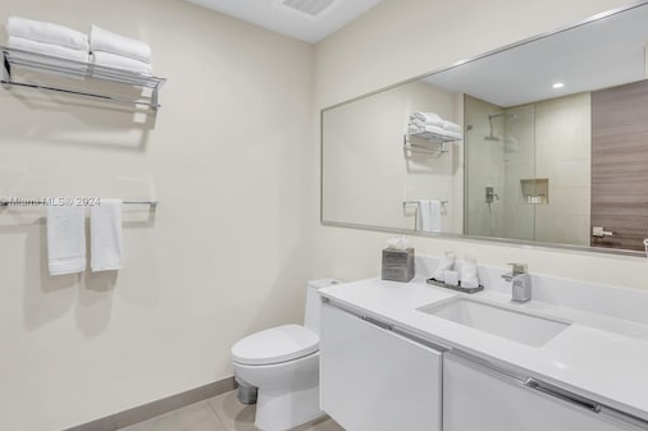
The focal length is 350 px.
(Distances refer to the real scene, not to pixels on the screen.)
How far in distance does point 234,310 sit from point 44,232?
109cm

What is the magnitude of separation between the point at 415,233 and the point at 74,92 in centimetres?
186

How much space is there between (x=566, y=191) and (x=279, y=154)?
1754 millimetres

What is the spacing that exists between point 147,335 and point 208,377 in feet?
1.54

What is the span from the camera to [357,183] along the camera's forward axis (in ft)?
7.42

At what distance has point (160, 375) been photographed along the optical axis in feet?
6.94

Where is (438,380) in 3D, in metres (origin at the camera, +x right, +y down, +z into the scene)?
(0.34, 0.49, 1.05)

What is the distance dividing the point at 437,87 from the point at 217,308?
182cm

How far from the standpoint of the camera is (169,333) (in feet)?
6.99

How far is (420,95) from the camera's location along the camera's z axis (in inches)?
71.2

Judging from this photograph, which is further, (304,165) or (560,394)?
(304,165)

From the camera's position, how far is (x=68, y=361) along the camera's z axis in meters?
1.86

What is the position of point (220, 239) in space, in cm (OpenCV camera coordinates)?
(-64, 15, 228)

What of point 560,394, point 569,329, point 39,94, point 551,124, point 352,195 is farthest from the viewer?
point 352,195

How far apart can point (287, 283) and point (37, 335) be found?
1.35 m

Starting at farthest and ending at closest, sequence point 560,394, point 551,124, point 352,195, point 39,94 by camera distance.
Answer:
point 352,195, point 39,94, point 551,124, point 560,394

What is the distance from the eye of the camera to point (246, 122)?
2334 millimetres

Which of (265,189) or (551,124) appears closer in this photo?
(551,124)

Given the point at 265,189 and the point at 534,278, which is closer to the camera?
the point at 534,278

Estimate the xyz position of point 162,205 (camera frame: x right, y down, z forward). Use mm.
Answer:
(-913, -63, 2073)

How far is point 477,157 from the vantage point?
1.57 meters

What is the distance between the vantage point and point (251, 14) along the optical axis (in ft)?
7.25

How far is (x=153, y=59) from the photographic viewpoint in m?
2.00
